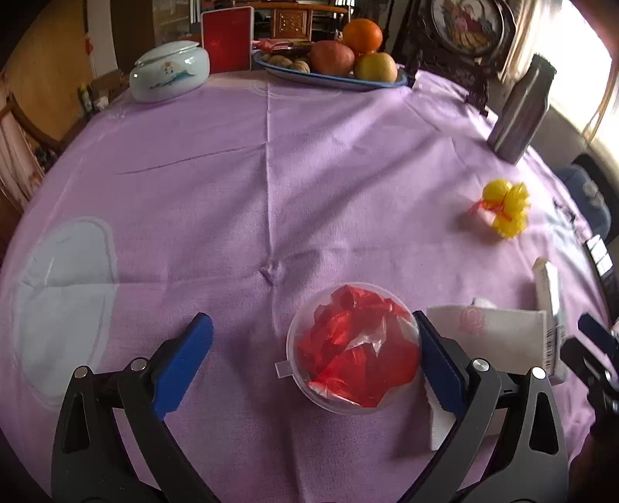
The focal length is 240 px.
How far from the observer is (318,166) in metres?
0.188

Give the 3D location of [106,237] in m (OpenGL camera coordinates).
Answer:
(-0.153, 0.007, -0.131)

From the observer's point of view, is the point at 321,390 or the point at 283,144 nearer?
the point at 321,390

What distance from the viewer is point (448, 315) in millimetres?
112

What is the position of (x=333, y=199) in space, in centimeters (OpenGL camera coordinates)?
(1.6, 3.5, -16.9)

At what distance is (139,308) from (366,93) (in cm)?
36.3

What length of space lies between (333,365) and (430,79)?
0.784 meters

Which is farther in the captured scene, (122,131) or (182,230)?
(122,131)

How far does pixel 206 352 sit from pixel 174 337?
0.073 feet

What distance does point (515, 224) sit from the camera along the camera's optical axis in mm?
154

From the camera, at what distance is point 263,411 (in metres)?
0.090

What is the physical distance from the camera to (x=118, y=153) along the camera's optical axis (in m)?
0.187

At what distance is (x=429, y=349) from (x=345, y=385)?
3.9 centimetres

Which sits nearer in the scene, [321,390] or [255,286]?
[321,390]

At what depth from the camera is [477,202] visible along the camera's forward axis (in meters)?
0.194

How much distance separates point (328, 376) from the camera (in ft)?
0.269

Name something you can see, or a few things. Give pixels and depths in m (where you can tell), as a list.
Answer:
- blue fruit plate (341, 83): 0.301 m
- white napkin (487, 332)
- red box (226, 39)
- lidded ceramic jar (168, 73): 0.223 m
- clear plastic bowl (354, 348)
- pale medicine box (549, 309)

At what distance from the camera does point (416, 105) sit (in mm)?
328
